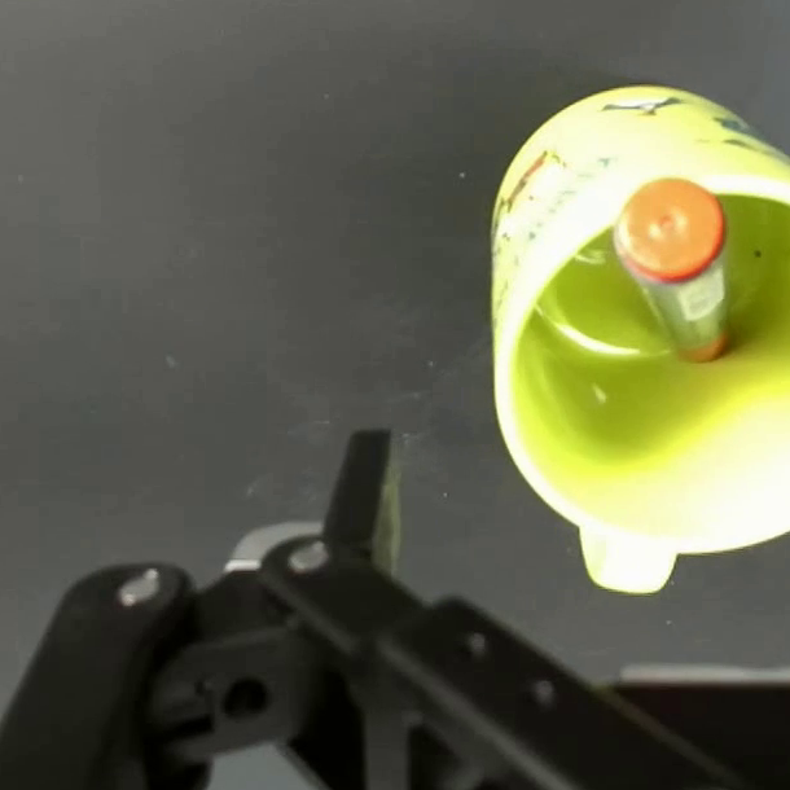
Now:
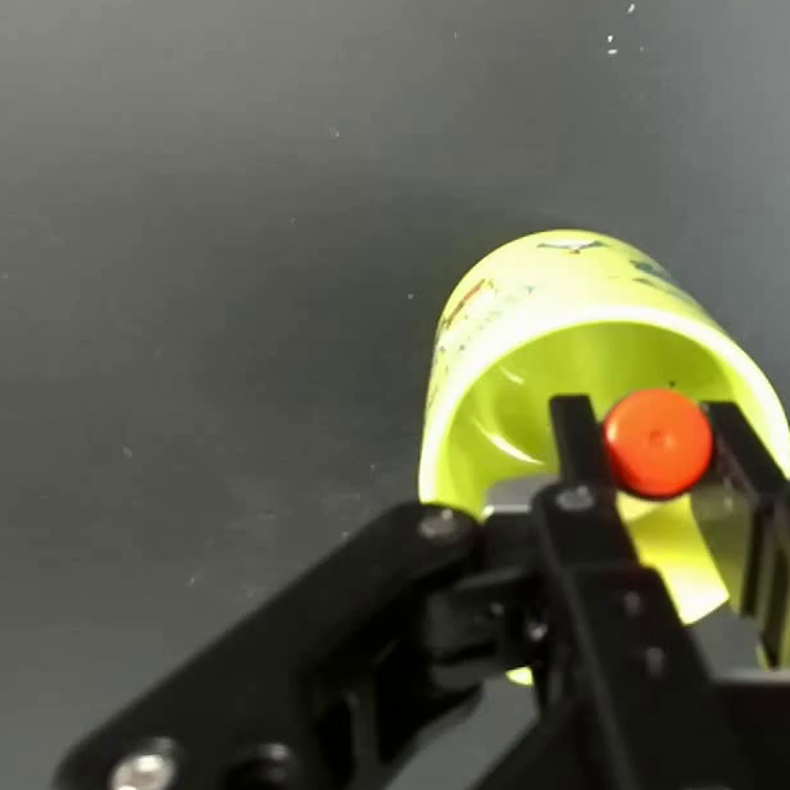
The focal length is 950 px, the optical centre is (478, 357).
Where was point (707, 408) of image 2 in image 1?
moved
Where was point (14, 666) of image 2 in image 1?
[77, 582]
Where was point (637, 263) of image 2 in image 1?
[723, 121]
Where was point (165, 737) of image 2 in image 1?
on the gripper
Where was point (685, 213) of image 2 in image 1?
[774, 65]
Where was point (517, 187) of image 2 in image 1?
[582, 45]
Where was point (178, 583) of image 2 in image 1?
[235, 494]
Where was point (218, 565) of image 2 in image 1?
[275, 474]
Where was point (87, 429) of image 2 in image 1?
[126, 340]
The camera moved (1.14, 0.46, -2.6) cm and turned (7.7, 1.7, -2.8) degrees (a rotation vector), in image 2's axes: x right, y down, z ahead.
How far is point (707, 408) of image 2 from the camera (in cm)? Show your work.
Same point in image 1: it moved, so can't triangulate
Depth by eye: about 16.2 cm
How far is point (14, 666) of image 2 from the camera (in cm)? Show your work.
Same point in image 1: (77, 582)
Lens distortion: small
Without the rotation = (77, 582) rotated by (-7.7, -1.7, 2.8) degrees = (11, 704)
Shift in y = 704 - 666 = 38 px
Pixels from centre = 704 - 357 = 347 px
Depth = (focal length * move down - pixels from centre * move ahead) / shift = (950 * 0.46 - 347 * (-2.6)) / 38 = (437 - (-902.2)) / 38 = 1339.2 / 38 = 35.2 cm
